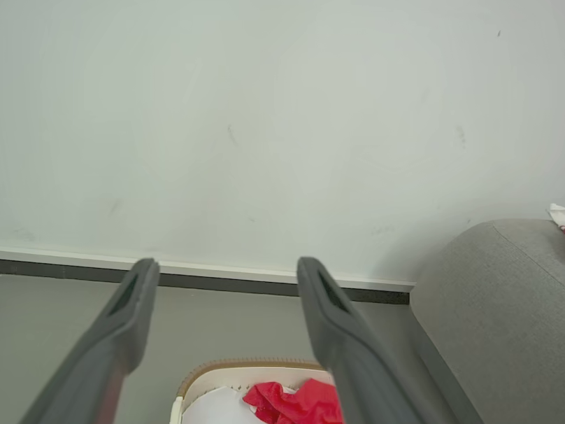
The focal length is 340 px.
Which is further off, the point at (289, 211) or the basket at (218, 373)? the point at (289, 211)
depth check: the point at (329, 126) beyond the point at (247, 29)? yes
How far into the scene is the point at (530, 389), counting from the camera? 49.8cm
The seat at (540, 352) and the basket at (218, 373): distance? 43.9cm
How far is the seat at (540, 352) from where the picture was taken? 50.2cm
